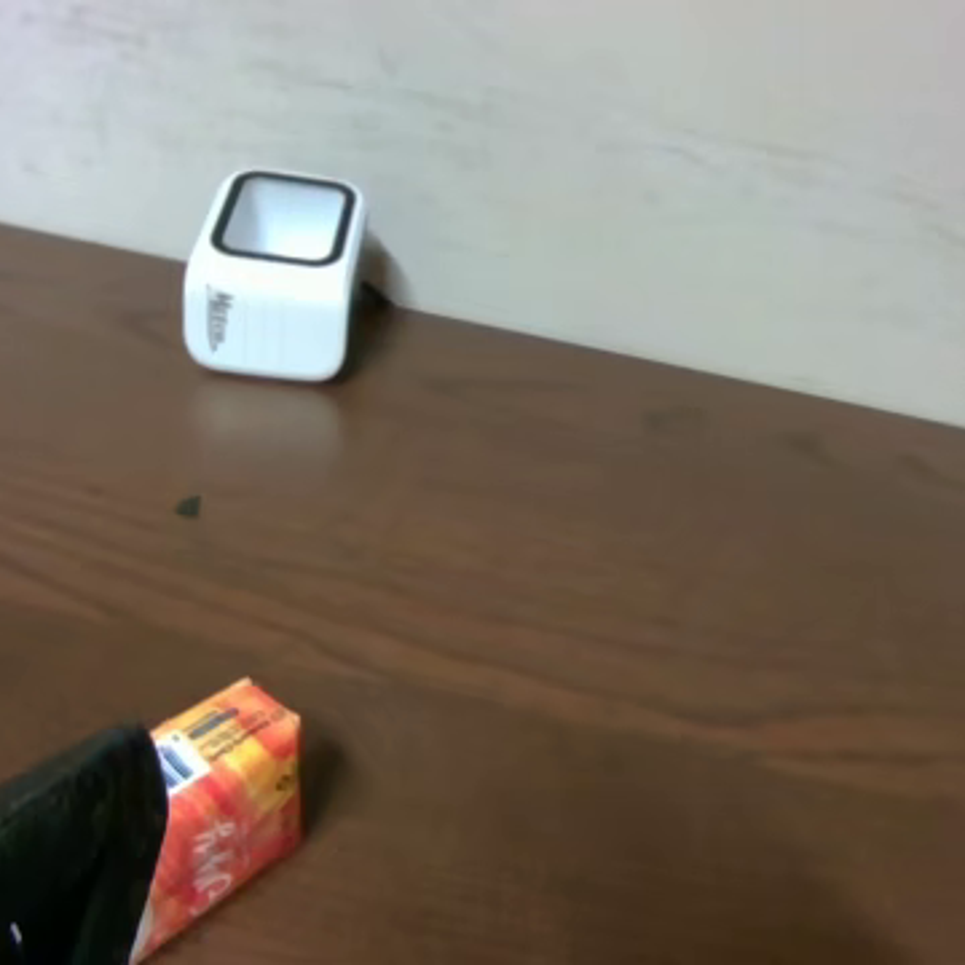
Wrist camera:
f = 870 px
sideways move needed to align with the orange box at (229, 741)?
9.2 centimetres left.
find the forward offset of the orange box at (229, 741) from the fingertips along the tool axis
10.1 centimetres.
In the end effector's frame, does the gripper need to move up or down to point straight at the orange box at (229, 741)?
Down.
